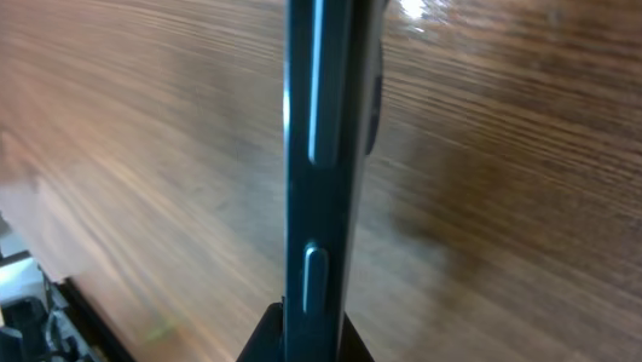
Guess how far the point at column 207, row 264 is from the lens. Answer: The distance from the camera to the point at column 207, row 264 is 0.251 meters.
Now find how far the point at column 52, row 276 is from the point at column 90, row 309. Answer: The 3D distance between the point at column 90, row 309 and the point at column 52, row 276 comes to 0.139 meters.
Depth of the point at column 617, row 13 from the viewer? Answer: In camera coordinates, the point at column 617, row 13 has a depth of 0.098 meters.
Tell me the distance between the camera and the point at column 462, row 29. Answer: The point at column 462, row 29 lies at roughly 0.121 meters from the camera.
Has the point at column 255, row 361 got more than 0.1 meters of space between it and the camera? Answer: no
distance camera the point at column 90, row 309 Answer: Relative to the camera, the point at column 90, row 309 sits at a depth of 0.437 meters.
